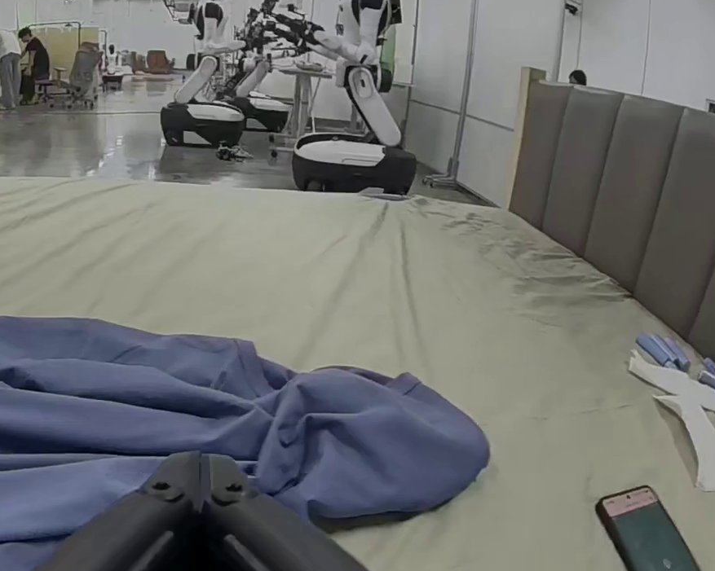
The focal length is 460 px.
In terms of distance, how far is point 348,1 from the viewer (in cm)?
232.2

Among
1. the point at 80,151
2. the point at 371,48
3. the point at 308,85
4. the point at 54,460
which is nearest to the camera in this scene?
the point at 54,460

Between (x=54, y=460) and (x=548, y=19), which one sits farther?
(x=548, y=19)

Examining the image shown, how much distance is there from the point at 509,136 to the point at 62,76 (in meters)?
6.610

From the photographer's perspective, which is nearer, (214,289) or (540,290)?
(214,289)

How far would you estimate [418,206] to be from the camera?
111.8 centimetres

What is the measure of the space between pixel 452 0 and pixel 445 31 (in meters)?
0.272

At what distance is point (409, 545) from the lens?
0.291 m

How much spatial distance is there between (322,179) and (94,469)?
7.990 feet

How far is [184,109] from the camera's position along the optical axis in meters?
3.509

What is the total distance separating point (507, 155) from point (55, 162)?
10.713 ft

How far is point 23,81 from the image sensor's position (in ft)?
17.955

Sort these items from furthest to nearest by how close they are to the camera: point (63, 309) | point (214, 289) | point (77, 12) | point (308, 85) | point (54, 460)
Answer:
point (77, 12) > point (308, 85) > point (214, 289) > point (63, 309) > point (54, 460)

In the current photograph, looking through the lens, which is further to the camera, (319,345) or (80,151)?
(80,151)

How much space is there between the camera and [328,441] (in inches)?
12.61

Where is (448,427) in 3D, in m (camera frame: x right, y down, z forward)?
(0.077, 0.109, 0.361)

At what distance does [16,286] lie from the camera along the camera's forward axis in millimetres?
450

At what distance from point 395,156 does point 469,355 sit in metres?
2.255

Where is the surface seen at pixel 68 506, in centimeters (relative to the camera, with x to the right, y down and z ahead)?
(-17.1, 14.6, 23.2)

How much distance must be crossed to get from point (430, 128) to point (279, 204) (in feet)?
10.854

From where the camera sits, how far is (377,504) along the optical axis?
29.9cm

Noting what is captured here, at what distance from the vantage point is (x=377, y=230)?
34.94 inches

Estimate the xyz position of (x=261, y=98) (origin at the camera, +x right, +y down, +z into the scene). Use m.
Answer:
(-1.005, -2.133, 4.954)
